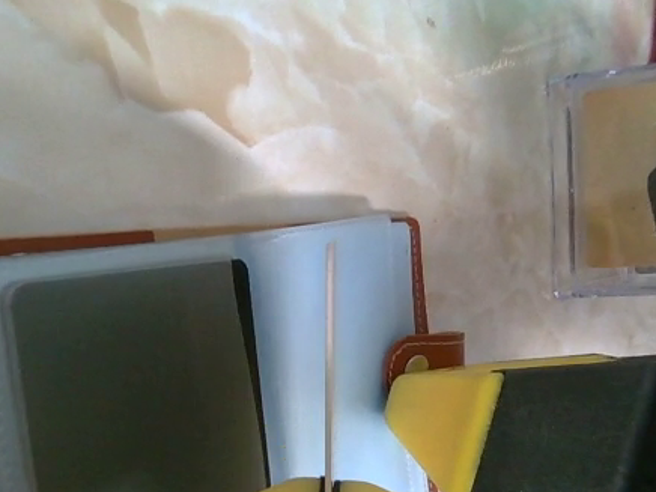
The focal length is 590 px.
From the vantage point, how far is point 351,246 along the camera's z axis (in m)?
0.166

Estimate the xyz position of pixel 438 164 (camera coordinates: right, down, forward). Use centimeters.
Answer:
(3.9, -2.8, 21.3)

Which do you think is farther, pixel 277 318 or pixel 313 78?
pixel 313 78

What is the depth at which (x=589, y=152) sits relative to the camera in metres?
0.292

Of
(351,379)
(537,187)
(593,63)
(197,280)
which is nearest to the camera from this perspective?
(197,280)

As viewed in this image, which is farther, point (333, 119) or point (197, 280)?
point (333, 119)

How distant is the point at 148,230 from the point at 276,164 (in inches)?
1.64

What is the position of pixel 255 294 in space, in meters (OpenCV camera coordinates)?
(-0.018, 0.012, 0.143)

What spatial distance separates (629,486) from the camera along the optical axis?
13.0 centimetres

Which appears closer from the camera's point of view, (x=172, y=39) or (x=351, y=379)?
(x=172, y=39)

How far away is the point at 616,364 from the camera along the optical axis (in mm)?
133

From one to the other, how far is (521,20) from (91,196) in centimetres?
21.5

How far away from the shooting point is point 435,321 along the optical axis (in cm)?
20.8

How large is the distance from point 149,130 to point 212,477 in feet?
0.257

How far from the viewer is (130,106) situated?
127 mm

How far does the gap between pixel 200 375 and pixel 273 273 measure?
0.030 m

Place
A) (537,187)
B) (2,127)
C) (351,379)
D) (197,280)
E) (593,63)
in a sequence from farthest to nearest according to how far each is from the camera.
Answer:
1. (593,63)
2. (537,187)
3. (351,379)
4. (197,280)
5. (2,127)

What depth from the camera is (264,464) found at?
5.58 inches

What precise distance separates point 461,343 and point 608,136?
0.163m

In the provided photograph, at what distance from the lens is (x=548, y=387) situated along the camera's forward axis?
0.449 ft

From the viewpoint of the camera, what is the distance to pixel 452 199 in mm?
219

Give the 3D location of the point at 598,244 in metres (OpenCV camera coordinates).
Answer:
(0.133, 0.000, 0.292)

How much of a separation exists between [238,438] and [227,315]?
2.9 cm
